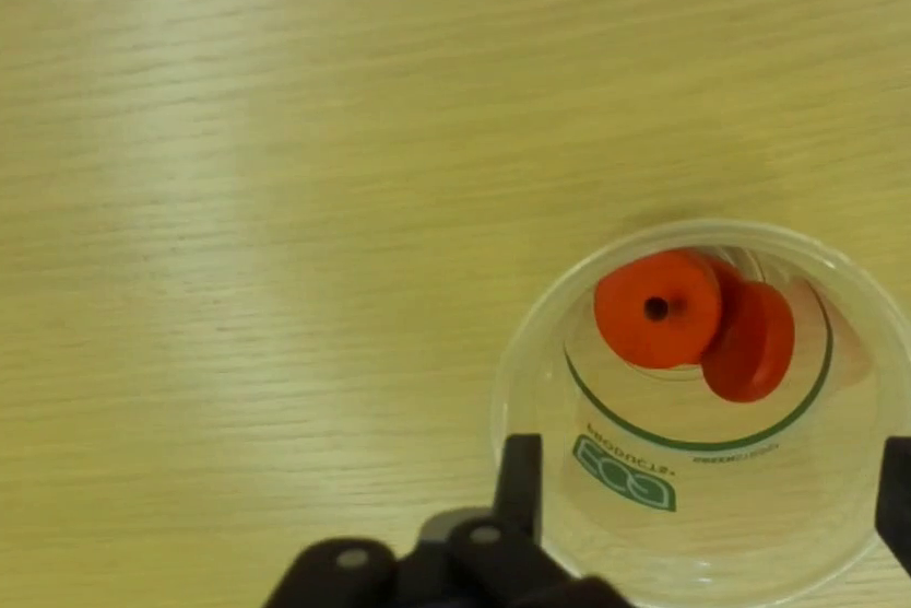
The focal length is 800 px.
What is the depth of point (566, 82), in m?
0.250
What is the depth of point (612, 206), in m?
0.263
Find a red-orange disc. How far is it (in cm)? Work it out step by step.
Position in the image: (745, 362)
Opposite edges: (730, 400), (774, 289)
Size in the image = sqrt((774 - 730)^2 + (400 - 289)^2) = 119 px
Real size ≈ 3.6 cm
Depth = focal length * real size / size in the image = 800 * 3.6 / 119 = 24.2 cm
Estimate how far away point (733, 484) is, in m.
0.303
